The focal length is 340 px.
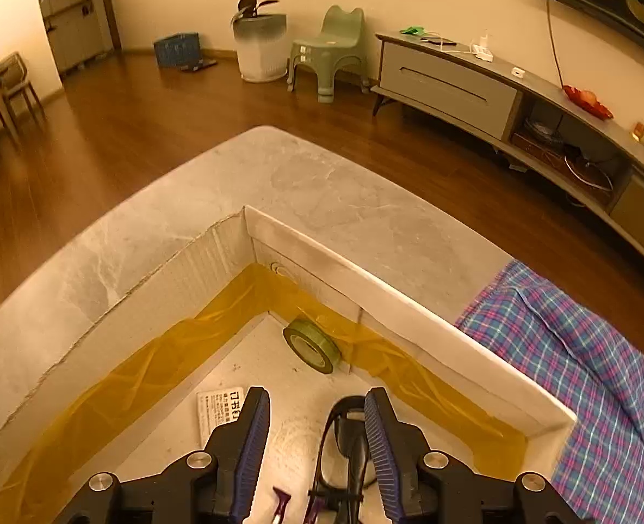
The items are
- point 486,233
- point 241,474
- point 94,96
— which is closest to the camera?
point 241,474

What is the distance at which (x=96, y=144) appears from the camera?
1.54m

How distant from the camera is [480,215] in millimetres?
1096

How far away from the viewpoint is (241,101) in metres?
1.71

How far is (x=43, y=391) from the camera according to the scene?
12.0 centimetres

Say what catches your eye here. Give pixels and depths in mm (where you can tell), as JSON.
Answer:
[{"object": "worktop", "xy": [305, 186], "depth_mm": 413}, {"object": "box", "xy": [403, 303], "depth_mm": 154}, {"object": "cloth", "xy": [610, 403]}, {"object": "tape", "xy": [311, 345], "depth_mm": 233}]

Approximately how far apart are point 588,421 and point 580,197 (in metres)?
1.11

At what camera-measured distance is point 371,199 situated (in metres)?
0.40

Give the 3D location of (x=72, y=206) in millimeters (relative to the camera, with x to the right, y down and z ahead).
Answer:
(-1094, -292, 1169)

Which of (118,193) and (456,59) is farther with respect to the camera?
(118,193)

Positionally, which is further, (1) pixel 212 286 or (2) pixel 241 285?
(2) pixel 241 285

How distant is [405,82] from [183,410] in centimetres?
145.8

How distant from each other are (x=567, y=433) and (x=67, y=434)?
27.6 centimetres

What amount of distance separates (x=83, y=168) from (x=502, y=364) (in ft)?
6.19

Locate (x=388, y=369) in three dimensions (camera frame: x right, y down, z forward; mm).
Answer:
(43, 67, 203)

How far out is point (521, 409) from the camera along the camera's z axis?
0.440 ft

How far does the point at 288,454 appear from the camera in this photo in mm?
210

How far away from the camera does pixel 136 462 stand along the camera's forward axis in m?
0.20
